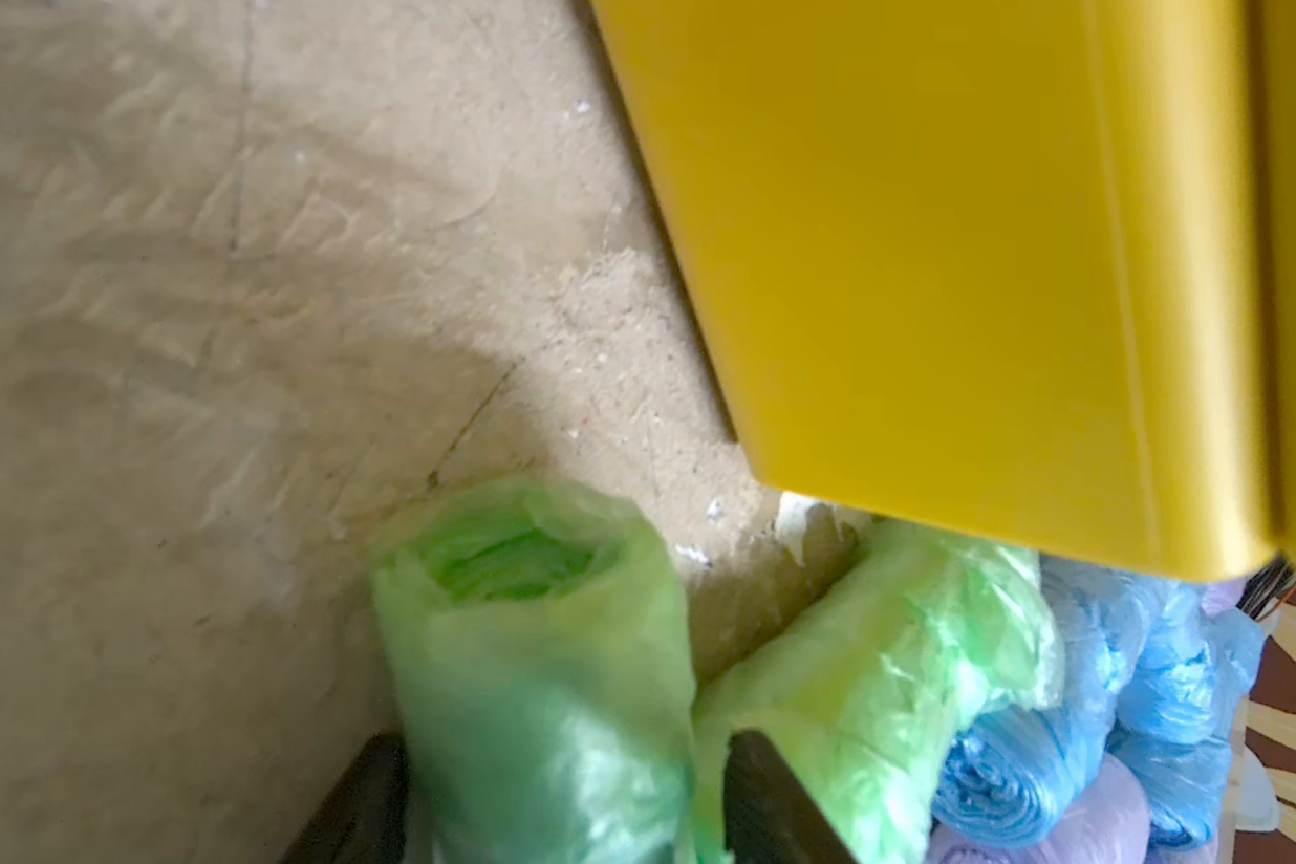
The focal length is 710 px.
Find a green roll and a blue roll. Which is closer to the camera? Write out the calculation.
Green roll: at (509, 646), depth ≈ 8.1 cm
Blue roll: at (1180, 773), depth ≈ 26.3 cm
Comparison: 8.1 < 26.3
Closer: green roll
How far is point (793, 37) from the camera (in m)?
0.08
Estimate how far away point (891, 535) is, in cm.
16.0
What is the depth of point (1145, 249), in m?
0.07
